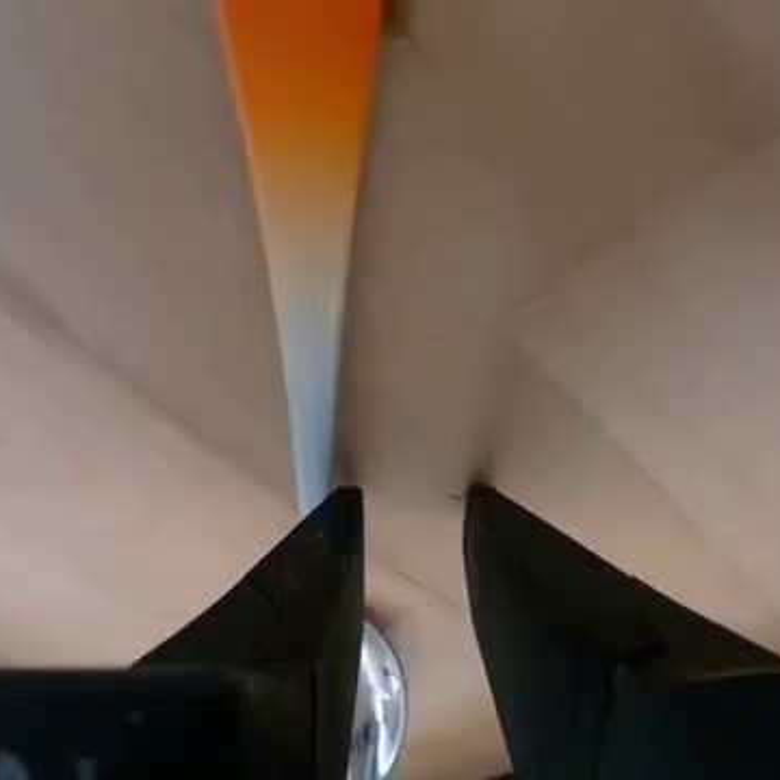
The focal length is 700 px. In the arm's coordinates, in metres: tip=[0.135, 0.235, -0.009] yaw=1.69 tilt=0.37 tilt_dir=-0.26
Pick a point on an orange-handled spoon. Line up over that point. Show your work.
Orange-handled spoon: at (304, 261)
Spot straight below the gripper: (428, 520)
Gap right in the image: about -0.014 m
Gap up in the image: about 0.051 m
Image right, in the arm's axes = (cos(yaw), sin(yaw)) = (cos(1.69), sin(1.69)) = (-0.119, 0.993)
Image up, in the arm's axes = (-sin(yaw), cos(yaw)) = (-0.993, -0.119)
Move = gap right * image right + gap up * image up = -0.014 * (-0.119, 0.993) + 0.051 * (-0.993, -0.119) = (-0.049, -0.020) m
Target = tip + move = (0.135, 0.235) + (-0.049, -0.020) = (0.086, 0.215) m
Length of the move = sqrt((-0.049)^2 + (-0.020)^2) = 0.053 m
Lined up to begin with (within 0.02 m)? 0.053 >= 0.02, so no
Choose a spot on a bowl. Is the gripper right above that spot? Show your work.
Bowl: at (373, 692)
Spot straight below the gripper: (428, 520)
Gap right in the image: about -0.006 m
Gap up in the image: about -0.028 m
Image right, in the arm's axes = (cos(yaw), sin(yaw)) = (cos(1.69), sin(1.69)) = (-0.119, 0.993)
Image up, in the arm's axes = (-sin(yaw), cos(yaw)) = (-0.993, -0.119)
Move = gap right * image right + gap up * image up = -0.006 * (-0.119, 0.993) + (-0.028) * (-0.993, -0.119) = (0.029, -0.003) m
Target = tip + move = (0.135, 0.235) + (0.029, -0.003) = (0.164, 0.232) m
Length of the move = sqrt(0.029^2 + (-0.003)^2) = 0.029 m
Lined up (within 0.02 m)? 0.029 >= 0.02, so no
